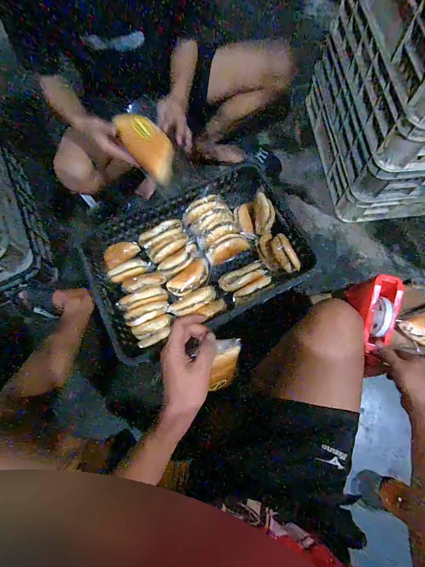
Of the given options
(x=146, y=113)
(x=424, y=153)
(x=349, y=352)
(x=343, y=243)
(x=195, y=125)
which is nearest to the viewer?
(x=349, y=352)

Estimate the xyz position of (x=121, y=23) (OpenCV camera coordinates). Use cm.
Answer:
(-19.6, -55.9, 58.7)

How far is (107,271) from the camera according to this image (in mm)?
861

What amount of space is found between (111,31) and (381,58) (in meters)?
0.65

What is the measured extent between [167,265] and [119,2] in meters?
0.60

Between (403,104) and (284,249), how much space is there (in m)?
0.42

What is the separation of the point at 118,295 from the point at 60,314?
0.17m

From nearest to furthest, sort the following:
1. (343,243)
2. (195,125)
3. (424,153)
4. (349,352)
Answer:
(349,352) → (424,153) → (195,125) → (343,243)

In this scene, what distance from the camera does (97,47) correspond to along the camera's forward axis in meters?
0.59

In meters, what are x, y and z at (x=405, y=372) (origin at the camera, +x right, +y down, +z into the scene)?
(0.332, 0.153, 0.469)

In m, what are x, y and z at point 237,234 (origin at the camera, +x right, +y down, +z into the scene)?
(0.083, -0.160, 0.899)

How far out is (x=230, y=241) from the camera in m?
0.89

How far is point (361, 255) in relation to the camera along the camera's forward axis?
38.37 inches

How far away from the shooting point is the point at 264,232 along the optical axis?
88.4 centimetres

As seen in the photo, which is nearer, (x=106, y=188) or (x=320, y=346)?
(x=320, y=346)

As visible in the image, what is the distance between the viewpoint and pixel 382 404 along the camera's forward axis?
0.76 meters

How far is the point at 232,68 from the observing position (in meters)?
0.83

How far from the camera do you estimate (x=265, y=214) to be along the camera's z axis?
2.846ft

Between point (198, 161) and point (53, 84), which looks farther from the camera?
point (198, 161)

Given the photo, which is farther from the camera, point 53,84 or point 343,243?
point 343,243

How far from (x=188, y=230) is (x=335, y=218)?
52.7cm

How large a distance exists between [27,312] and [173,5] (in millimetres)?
850

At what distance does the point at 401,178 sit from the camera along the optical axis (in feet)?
2.45
